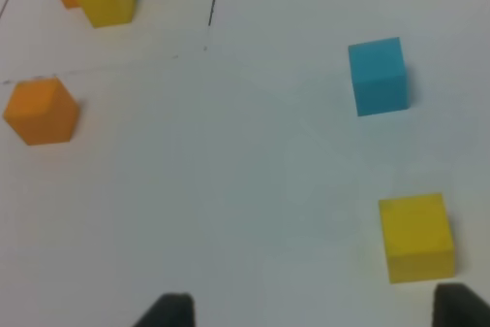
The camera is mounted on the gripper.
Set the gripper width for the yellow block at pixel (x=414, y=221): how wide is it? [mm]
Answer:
39 millimetres
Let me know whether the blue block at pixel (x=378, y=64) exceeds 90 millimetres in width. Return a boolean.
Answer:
False
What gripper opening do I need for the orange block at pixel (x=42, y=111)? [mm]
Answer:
64 millimetres
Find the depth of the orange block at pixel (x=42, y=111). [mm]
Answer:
477 millimetres
